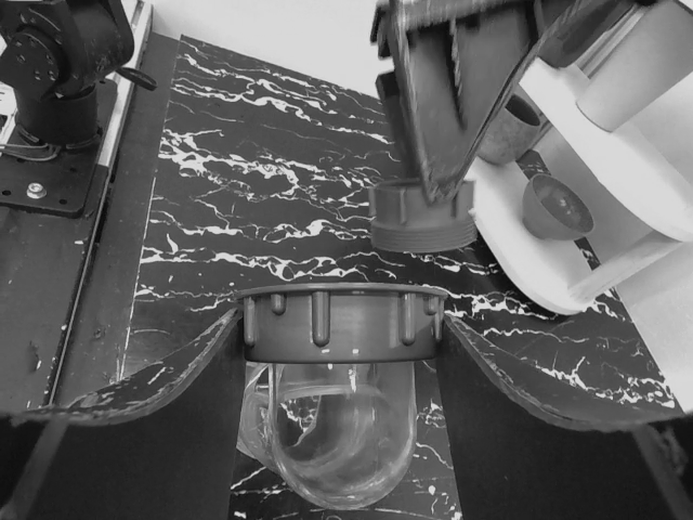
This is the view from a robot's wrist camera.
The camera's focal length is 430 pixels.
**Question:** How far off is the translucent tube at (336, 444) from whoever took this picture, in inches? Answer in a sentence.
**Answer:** As far as I can tell, the translucent tube at (336, 444) is 5.0 inches from the camera.

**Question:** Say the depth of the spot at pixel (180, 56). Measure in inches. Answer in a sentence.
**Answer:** Looking through the camera, the spot at pixel (180, 56) is about 22.2 inches away.

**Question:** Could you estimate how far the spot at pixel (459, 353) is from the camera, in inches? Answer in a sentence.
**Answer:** From the viewpoint of this photo, the spot at pixel (459, 353) is 4.4 inches away.

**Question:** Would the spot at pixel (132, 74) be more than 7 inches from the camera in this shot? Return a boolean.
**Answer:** true

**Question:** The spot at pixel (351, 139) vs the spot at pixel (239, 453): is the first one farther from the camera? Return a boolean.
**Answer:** true

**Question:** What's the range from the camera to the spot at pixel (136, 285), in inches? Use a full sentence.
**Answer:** The camera's distance to the spot at pixel (136, 285) comes out to 14.3 inches.

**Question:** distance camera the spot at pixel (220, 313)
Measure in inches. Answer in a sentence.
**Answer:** In camera coordinates, the spot at pixel (220, 313) has a depth of 14.9 inches.

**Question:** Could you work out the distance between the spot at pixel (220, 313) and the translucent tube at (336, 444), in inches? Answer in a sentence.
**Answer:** The Euclidean distance from the spot at pixel (220, 313) to the translucent tube at (336, 444) measures 10.9 inches.

